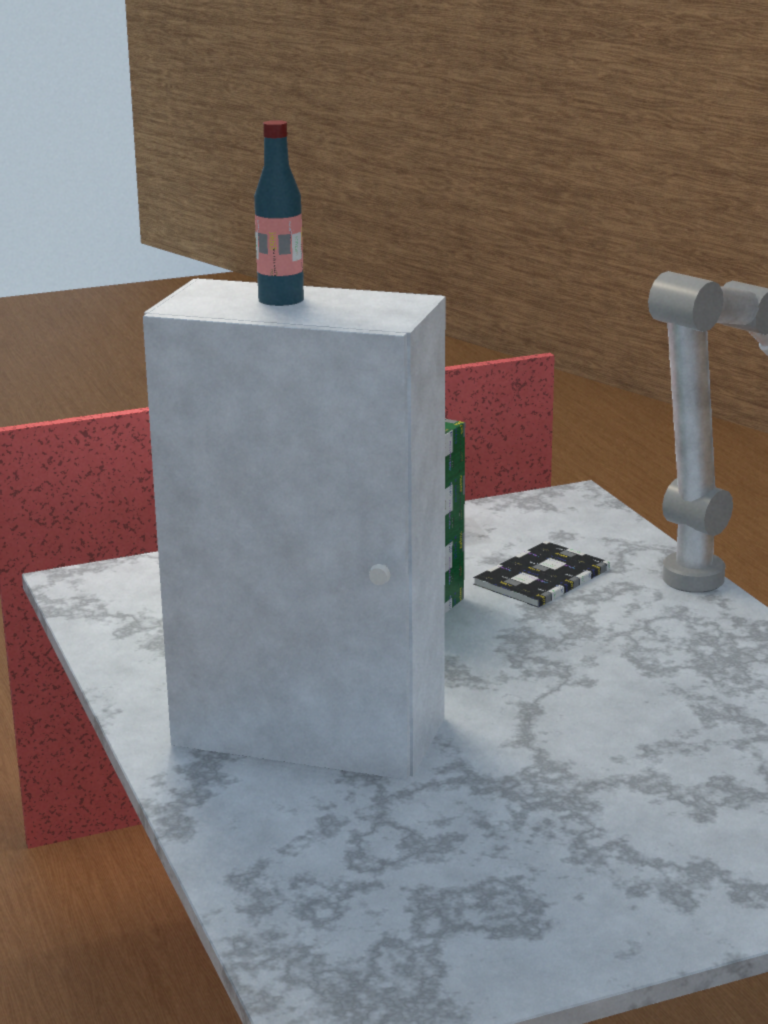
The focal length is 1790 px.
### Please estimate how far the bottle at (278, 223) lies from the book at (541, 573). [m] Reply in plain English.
The actual distance between the bottle at (278, 223) and the book at (541, 573) is close to 0.97 m.

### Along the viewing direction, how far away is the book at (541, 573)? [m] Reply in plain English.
In this image, the depth of the book at (541, 573) is roughly 3.02 m.

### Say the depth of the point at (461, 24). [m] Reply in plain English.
The point at (461, 24) lies at roughly 6.12 m from the camera.

